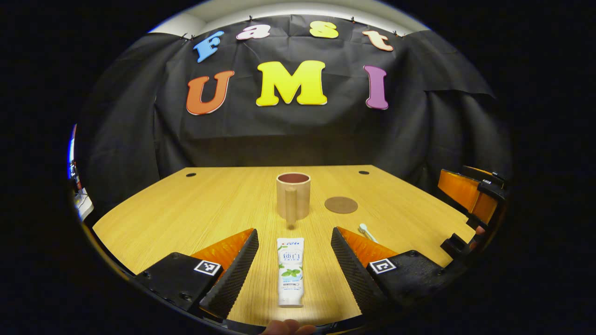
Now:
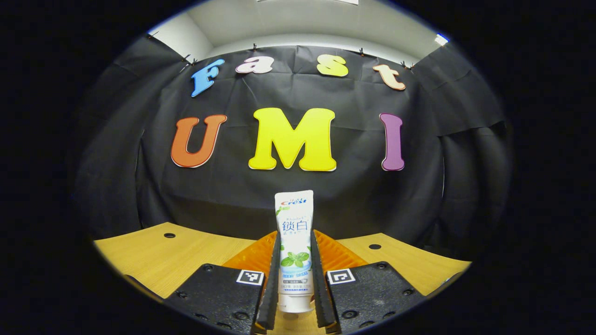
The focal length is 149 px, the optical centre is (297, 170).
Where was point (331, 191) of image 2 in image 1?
[324, 119]
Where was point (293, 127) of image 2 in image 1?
[291, 74]
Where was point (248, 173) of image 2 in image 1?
[256, 109]
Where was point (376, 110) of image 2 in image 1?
[363, 63]
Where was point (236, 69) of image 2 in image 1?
[237, 36]
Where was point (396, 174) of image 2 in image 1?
[382, 113]
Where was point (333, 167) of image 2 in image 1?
[324, 101]
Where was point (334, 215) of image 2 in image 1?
[327, 139]
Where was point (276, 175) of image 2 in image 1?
[279, 109]
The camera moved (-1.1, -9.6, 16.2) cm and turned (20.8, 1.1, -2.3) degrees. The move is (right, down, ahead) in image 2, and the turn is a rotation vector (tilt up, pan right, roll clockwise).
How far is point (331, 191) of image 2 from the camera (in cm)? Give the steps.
Same point in image 1: (324, 119)
Lens distortion: too large to triangulate
Estimated depth ~ 55.3 cm
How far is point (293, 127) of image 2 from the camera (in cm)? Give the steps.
Same point in image 1: (291, 74)
Lens distortion: too large to triangulate
Estimated depth ~ 57.2 cm
